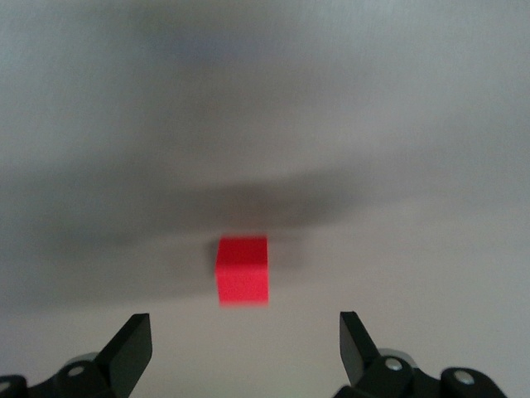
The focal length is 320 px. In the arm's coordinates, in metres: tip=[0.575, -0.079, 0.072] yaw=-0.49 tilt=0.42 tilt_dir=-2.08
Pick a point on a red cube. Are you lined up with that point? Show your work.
Red cube: at (242, 263)
Where the gripper would land: (251, 224)
Error right in the image ≈ -0.006 m
Error up in the image ≈ -0.014 m
Image right, in the arm's axes = (cos(yaw), sin(yaw)) = (cos(-0.49), sin(-0.49)) = (0.882, -0.471)
Image up, in the arm's axes = (-sin(yaw), cos(yaw)) = (0.471, 0.882)
Move = error right × image right + error up × image up = -0.006 × (0.882, -0.471) + (-0.014) × (0.471, 0.882) = (-0.012, -0.010) m
Target = tip + move = (0.575, -0.079) + (-0.012, -0.010) = (0.563, -0.089) m
Distance to move = √((-0.012)² + (-0.010)²) = 0.016 m
Lined up (within 0.02 m)? 0.016 < 0.02, so yes
